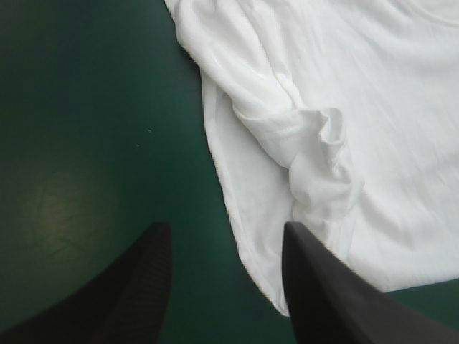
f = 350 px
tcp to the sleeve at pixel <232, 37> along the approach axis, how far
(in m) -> 0.159m
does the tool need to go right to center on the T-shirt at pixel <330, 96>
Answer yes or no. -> yes
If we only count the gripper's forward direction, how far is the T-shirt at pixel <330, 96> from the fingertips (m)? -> 0.151m
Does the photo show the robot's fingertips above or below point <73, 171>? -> below
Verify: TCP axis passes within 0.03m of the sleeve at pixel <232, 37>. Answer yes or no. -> no
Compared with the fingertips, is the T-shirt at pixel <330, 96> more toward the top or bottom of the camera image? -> top
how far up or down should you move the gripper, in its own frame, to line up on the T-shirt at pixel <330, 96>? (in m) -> up 0.021m
